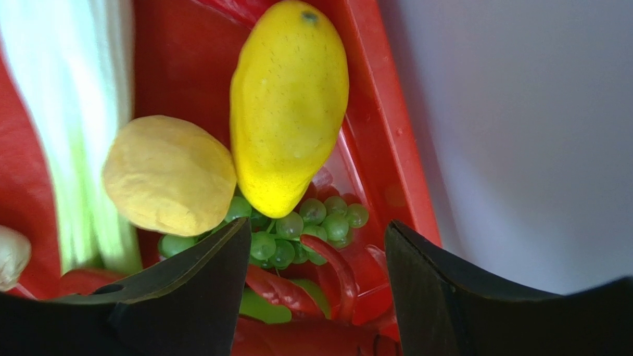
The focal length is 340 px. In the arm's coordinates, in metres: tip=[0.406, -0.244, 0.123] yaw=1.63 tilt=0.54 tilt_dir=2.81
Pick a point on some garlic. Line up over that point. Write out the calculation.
Garlic: pixel (10, 248)
Spot straight below the gripper: (300, 190)
Error right in the image ≈ -0.169 m
Error up in the image ≈ -0.034 m
Image right, in the arm's axes = (cos(yaw), sin(yaw)) = (cos(1.63), sin(1.63)) = (-0.059, 0.998)
Image up, in the arm's axes = (-sin(yaw), cos(yaw)) = (-0.998, -0.059)
Move = error right * image right + error up * image up = -0.169 * (-0.059, 0.998) + (-0.034) * (-0.998, -0.059) = (0.044, -0.167) m
New position = tip + move = (0.406, -0.244) + (0.044, -0.167) = (0.450, -0.411) m
Distance to move = sqrt(0.044^2 + (-0.167)^2) = 0.173 m
Lined up already (within 0.02 m)? 0.173 >= 0.02, so no
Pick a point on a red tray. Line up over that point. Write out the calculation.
Red tray: pixel (192, 32)
Spot straight below the gripper: (300, 190)
Error right in the image ≈ -0.051 m
Error up in the image ≈ 0.083 m
Image right, in the arm's axes = (cos(yaw), sin(yaw)) = (cos(1.63), sin(1.63)) = (-0.059, 0.998)
Image up, in the arm's axes = (-sin(yaw), cos(yaw)) = (-0.998, -0.059)
Move = error right * image right + error up * image up = -0.051 * (-0.059, 0.998) + 0.083 * (-0.998, -0.059) = (-0.080, -0.056) m
New position = tip + move = (0.406, -0.244) + (-0.080, -0.056) = (0.326, -0.300) m
Distance to move = sqrt((-0.080)^2 + (-0.056)^2) = 0.098 m
Lined up already (within 0.02 m)? 0.098 >= 0.02, so no
